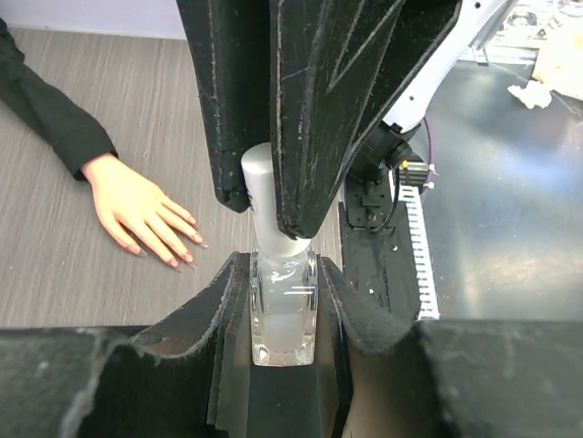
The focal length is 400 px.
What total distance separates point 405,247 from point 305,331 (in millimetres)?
479

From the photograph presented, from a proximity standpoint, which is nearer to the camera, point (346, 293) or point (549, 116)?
point (346, 293)

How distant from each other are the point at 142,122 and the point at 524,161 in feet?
2.065

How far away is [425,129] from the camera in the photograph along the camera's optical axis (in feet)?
2.193

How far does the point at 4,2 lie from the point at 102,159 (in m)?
0.366

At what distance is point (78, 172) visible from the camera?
0.539 m

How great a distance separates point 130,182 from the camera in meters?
0.534

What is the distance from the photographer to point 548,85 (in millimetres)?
727

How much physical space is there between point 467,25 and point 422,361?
1.388 feet

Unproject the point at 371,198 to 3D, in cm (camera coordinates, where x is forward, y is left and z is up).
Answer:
(59.5, -11.9, 3.0)

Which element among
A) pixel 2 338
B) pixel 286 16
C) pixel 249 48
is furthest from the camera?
pixel 249 48

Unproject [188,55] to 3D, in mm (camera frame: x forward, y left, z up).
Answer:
(686, 179, 285)

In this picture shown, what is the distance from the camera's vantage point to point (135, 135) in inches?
23.95

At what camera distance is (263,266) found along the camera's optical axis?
120 millimetres

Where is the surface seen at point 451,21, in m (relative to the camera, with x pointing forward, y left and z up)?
(0.111, -0.045, 0.056)

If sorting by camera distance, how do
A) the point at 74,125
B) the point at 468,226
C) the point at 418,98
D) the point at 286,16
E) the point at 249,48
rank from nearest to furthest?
the point at 286,16 → the point at 249,48 → the point at 418,98 → the point at 74,125 → the point at 468,226

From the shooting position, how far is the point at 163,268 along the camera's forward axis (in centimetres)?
53.0

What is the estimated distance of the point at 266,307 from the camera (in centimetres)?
12.1

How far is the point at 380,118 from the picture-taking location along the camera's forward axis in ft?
0.364

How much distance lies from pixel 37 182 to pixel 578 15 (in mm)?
1018

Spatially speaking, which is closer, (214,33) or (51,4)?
(214,33)

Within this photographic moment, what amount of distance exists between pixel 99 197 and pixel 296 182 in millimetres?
503
